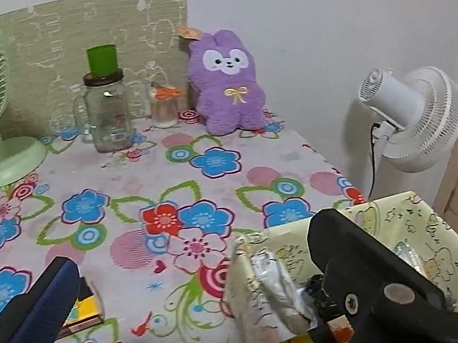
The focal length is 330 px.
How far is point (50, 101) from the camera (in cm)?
63.4
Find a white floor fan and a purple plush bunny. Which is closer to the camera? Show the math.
White floor fan: pixel (412, 117), depth ≈ 67.7 cm
Purple plush bunny: pixel (229, 87), depth ≈ 59.5 cm
Comparison: 59.5 < 67.7
Closer: purple plush bunny
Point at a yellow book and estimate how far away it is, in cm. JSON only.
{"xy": [84, 309], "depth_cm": 27.6}
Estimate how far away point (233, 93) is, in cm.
59.5
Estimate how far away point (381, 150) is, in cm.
76.1
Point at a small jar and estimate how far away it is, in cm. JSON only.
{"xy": [165, 109], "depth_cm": 63.5}
